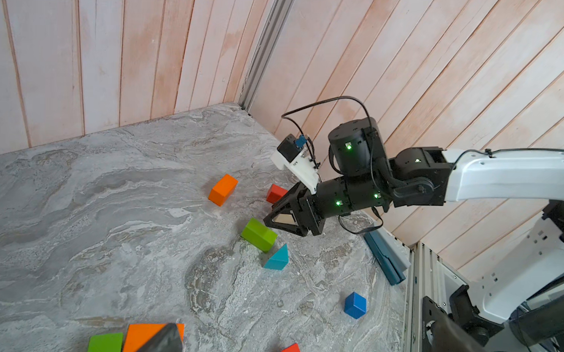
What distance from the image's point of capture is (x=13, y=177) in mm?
392

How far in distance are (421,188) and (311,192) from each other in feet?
0.52

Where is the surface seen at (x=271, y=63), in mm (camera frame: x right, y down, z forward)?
(-28, -318, 792)

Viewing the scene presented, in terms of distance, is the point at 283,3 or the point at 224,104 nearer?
the point at 283,3

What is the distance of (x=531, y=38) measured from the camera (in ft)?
1.68

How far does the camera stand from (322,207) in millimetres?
397

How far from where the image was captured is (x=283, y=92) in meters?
0.81

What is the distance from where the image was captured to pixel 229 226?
1.614 feet

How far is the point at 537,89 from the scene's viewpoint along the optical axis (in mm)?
531

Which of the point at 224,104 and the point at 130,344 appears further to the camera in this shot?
the point at 224,104

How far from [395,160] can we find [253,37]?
1.801 ft

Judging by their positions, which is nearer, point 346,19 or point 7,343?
point 7,343

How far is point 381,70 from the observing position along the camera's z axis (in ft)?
2.18

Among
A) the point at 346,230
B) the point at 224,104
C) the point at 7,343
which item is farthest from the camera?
the point at 224,104

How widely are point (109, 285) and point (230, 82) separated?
569 millimetres

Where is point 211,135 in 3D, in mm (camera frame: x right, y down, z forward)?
(-170, -92, 654)

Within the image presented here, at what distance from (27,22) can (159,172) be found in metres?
0.24

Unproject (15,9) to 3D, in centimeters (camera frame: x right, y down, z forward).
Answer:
(-30.7, -18.1, 33.6)

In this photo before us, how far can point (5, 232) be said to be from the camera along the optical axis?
343 millimetres

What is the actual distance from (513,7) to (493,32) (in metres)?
0.05

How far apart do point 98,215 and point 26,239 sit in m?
0.07

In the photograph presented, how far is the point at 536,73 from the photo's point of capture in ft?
1.72

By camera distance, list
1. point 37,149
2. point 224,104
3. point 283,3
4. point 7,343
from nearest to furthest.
point 7,343, point 37,149, point 283,3, point 224,104
